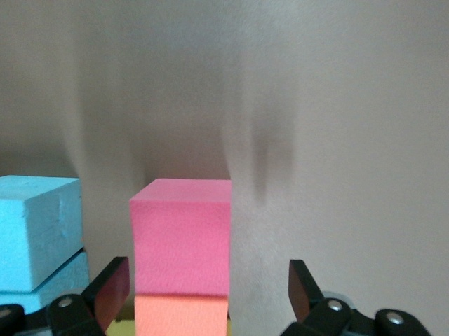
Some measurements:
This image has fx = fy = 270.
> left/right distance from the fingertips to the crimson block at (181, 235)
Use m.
0.015 meters to the left
